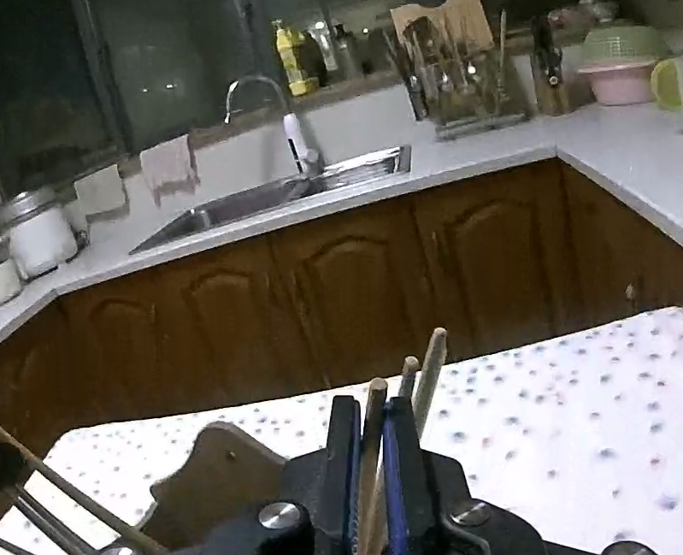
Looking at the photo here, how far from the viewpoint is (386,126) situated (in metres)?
1.613

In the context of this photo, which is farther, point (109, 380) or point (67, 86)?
point (67, 86)

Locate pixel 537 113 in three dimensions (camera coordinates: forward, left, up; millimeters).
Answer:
(1483, -596, 504)

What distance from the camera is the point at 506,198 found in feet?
3.737

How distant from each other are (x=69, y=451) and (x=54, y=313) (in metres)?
0.936

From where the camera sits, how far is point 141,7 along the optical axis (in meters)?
1.749

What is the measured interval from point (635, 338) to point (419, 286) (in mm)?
803

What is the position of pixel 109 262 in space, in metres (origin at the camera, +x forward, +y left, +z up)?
(1.418, 0.668, 0.044)

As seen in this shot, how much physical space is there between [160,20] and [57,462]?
173.4cm

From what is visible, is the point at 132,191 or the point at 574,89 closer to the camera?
the point at 574,89

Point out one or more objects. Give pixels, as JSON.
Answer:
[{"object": "wooden chopstick", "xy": [373, 416]}]

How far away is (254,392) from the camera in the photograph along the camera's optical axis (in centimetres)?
142.2

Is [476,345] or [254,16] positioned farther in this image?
[254,16]

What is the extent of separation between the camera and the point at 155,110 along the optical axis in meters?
1.888

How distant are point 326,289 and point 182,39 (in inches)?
46.87

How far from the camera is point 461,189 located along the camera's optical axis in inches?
45.12

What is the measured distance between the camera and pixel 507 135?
51.65 inches

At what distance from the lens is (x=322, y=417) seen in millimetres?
509
